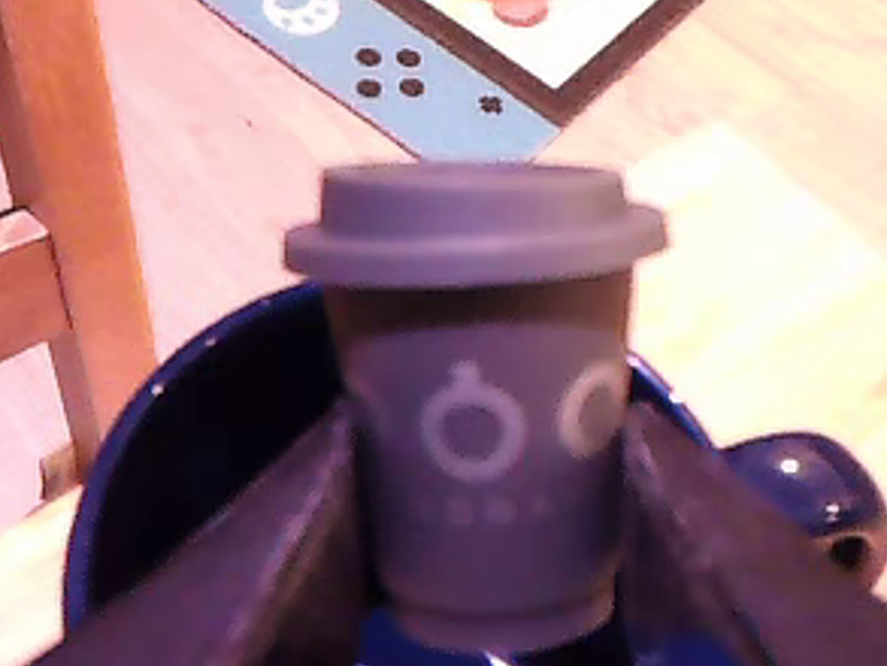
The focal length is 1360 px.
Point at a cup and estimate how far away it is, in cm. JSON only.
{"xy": [470, 280], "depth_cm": 10.9}
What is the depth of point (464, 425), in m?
0.115
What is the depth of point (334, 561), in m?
0.107
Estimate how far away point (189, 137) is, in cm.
118.5
